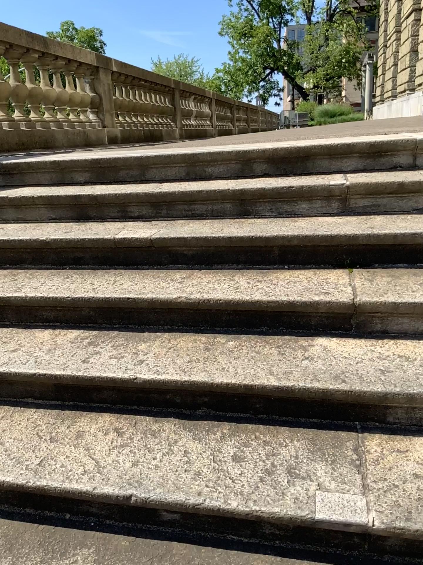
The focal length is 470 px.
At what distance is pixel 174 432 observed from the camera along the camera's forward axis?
1384 mm

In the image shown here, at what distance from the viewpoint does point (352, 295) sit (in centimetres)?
156

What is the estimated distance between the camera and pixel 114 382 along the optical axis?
4.84ft

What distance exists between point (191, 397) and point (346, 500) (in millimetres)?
538

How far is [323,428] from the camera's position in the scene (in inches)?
53.5

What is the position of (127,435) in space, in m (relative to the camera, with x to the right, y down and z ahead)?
(-0.25, 0.47, 1.39)

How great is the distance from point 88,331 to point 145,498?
2.46 feet

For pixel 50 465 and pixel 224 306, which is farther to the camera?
pixel 224 306

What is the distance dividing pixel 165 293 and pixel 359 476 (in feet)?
2.89

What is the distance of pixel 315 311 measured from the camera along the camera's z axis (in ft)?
5.26

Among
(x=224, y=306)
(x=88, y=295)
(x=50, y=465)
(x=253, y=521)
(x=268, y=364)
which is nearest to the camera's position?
(x=253, y=521)

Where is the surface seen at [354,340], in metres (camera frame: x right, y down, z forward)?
(0.48, 0.21, 1.55)

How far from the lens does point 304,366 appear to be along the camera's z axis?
141cm

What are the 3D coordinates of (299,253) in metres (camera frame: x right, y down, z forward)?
(0.36, -0.09, 1.91)

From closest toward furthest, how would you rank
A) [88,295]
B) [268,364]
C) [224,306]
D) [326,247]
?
[268,364]
[224,306]
[88,295]
[326,247]

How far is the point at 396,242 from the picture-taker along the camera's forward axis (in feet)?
5.96

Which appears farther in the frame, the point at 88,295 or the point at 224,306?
the point at 88,295

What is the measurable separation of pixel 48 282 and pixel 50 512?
0.89 meters

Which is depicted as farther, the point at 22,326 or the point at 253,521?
the point at 22,326

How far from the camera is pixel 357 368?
138 centimetres

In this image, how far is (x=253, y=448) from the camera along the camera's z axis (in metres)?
1.29

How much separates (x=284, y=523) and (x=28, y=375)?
3.09 feet

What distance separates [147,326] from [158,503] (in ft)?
2.33
